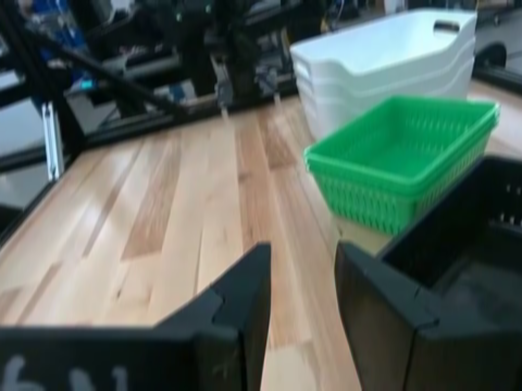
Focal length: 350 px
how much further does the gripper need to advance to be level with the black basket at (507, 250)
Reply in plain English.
About 14.0cm, forward only.

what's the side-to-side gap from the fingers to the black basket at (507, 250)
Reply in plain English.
It comes to 17.1cm to the right.

